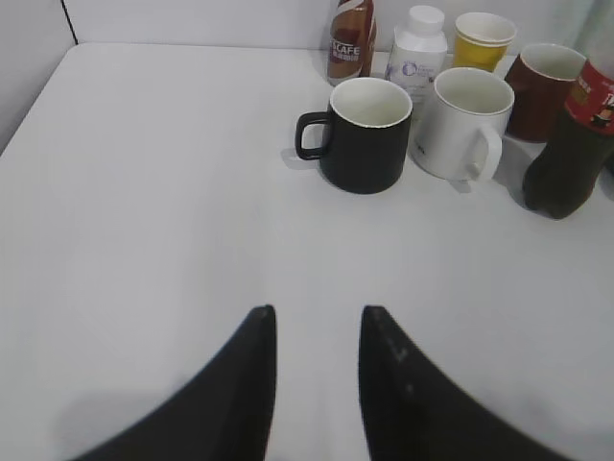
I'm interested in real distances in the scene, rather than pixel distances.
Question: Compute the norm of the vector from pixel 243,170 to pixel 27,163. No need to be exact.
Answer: 219 millimetres

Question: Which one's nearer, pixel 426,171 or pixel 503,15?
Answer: pixel 426,171

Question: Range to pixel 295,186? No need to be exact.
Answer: 485 millimetres

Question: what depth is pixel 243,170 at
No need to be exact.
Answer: 498 millimetres

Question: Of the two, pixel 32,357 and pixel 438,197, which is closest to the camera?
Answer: pixel 32,357

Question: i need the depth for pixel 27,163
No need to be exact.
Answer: 488 millimetres

